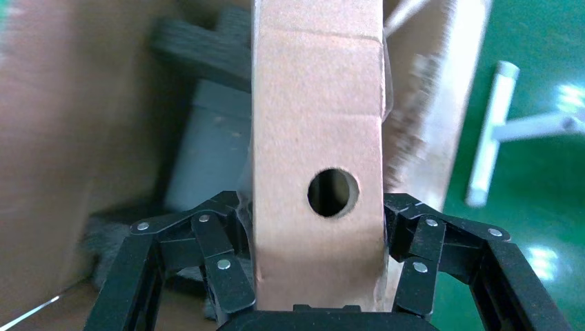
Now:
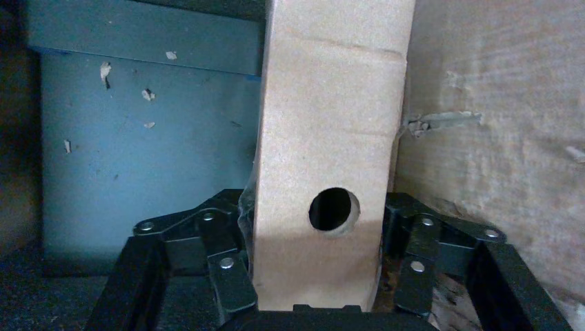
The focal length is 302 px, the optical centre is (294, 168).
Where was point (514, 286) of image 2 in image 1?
on the gripper
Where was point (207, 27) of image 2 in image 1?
hidden
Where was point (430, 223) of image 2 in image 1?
on the gripper
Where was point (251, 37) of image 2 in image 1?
hidden
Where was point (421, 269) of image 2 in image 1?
on the gripper
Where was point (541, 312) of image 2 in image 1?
on the gripper
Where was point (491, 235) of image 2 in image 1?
on the gripper
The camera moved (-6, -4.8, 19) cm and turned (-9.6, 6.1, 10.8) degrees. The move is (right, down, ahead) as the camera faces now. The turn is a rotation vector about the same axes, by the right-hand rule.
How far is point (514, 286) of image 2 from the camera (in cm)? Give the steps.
Same point in image 1: it moves with the camera, so can't triangulate
Depth ≈ 8.4 cm
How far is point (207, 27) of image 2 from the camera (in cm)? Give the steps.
Same point in image 1: hidden, so can't triangulate
Depth ≈ 22.9 cm
